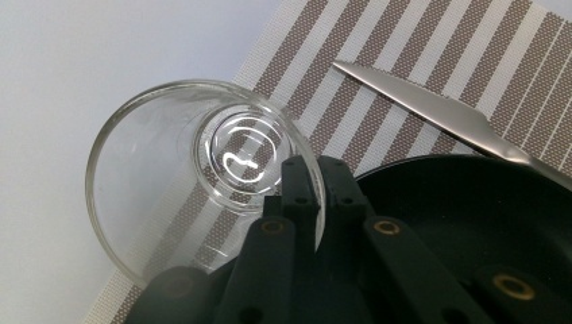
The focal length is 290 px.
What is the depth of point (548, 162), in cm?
17.9
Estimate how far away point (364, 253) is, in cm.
7.2
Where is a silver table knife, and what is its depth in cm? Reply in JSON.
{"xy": [432, 107], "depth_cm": 18.0}
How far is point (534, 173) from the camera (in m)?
0.15
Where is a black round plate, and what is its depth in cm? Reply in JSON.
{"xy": [472, 203], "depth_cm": 16.4}
